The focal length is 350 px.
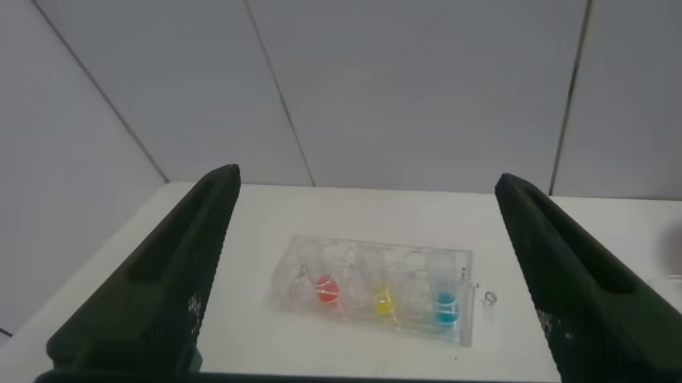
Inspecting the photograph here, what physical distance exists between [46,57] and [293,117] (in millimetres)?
441

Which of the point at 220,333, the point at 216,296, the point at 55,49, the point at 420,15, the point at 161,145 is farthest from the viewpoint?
the point at 161,145

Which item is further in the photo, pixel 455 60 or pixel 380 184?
pixel 380 184

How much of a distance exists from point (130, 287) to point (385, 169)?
1.732ft

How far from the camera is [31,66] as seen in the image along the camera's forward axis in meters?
0.568

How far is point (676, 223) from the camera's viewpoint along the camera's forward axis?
43.1cm

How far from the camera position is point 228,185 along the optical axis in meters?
0.110

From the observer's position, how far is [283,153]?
2.077ft

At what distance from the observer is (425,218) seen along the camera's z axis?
1.774ft

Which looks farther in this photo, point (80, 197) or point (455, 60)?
point (80, 197)

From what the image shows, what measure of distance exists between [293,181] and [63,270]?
456mm

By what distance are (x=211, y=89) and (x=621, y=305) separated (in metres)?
0.613

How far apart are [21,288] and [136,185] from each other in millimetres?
270

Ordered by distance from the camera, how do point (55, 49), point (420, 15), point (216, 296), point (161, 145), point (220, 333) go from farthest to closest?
point (161, 145) → point (55, 49) → point (216, 296) → point (220, 333) → point (420, 15)

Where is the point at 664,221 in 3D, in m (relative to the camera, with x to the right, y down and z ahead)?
(0.416, 0.034, 0.437)

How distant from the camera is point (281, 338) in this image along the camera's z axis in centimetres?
45.0

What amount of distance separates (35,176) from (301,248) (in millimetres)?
473

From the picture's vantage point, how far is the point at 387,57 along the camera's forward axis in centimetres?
44.9

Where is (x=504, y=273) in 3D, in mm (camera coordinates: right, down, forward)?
(212, 101, 440)

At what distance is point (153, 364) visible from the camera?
0.068m

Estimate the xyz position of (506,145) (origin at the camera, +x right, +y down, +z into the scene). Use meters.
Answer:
(0.235, -0.070, 0.481)

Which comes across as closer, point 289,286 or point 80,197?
point 289,286

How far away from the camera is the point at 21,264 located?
0.576 m
